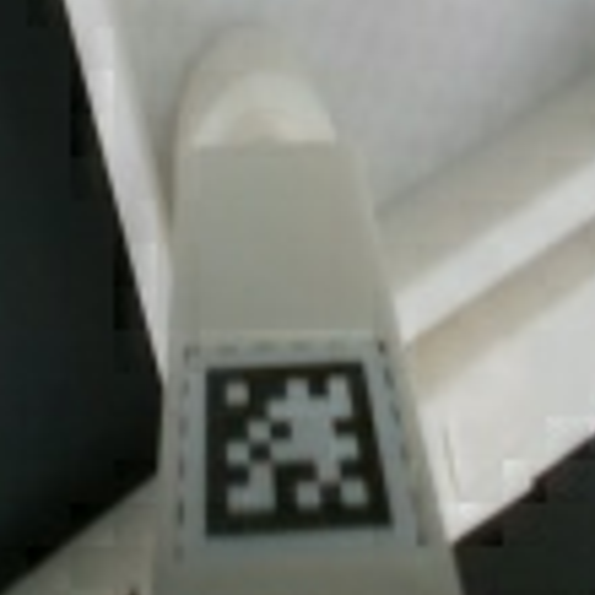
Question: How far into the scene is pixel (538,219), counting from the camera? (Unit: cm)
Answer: 18.5

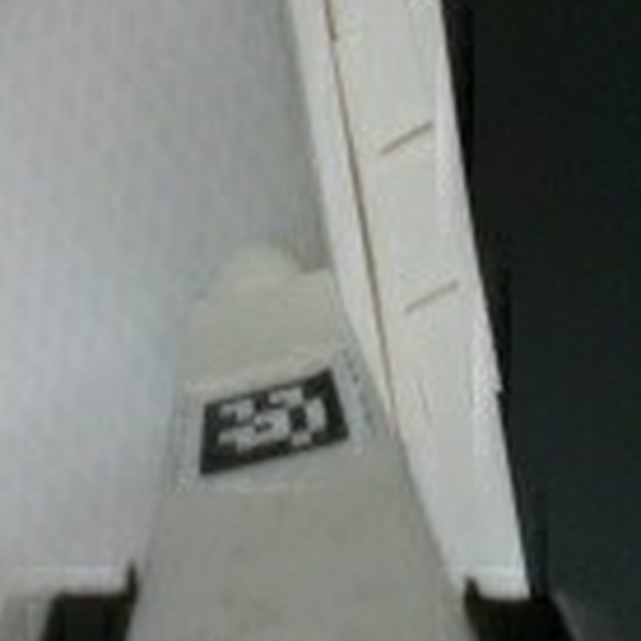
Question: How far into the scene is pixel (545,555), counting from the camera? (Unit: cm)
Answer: 19.6

